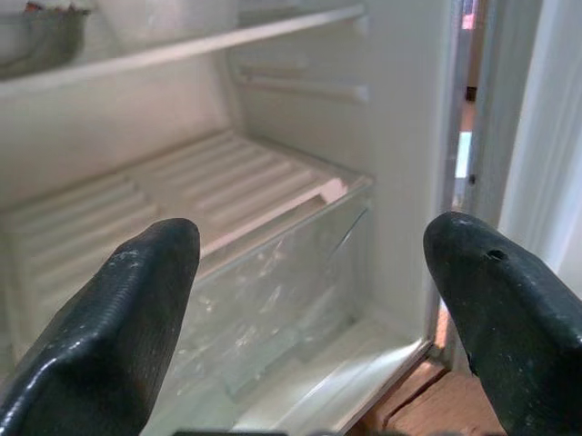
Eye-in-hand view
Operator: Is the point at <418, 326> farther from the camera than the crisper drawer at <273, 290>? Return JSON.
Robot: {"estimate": true}
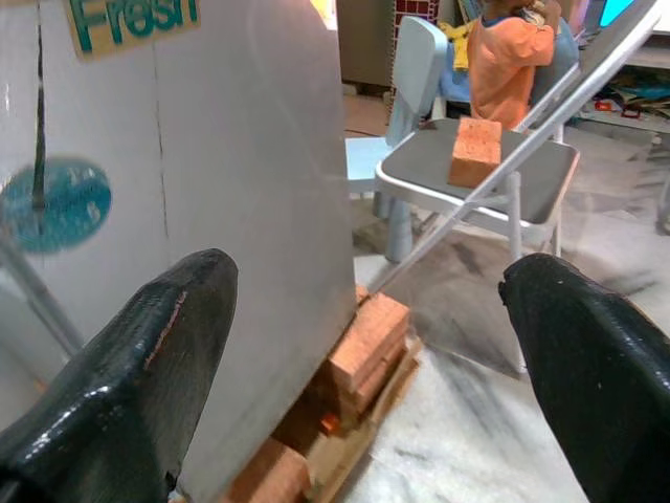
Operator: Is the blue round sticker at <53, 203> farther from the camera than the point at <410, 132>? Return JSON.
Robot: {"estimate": false}
